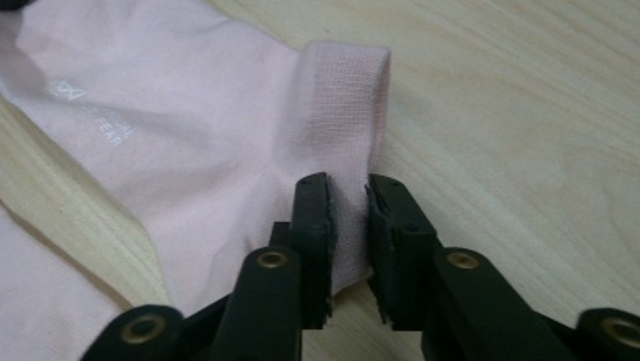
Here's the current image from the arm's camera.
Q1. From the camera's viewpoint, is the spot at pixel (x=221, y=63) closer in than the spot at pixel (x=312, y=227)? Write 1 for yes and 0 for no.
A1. 0

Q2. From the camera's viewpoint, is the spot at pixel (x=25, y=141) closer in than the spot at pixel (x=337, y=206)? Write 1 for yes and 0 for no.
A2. 0

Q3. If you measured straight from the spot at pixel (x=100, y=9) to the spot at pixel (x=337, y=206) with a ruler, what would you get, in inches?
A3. Around 4.3 in, point to point.

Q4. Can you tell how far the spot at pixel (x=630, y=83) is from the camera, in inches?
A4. Somewhere near 4.9 in.

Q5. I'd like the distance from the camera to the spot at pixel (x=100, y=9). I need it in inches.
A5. It's roughly 4.9 in from the lens.

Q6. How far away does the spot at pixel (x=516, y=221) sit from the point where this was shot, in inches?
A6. 4.5 in.

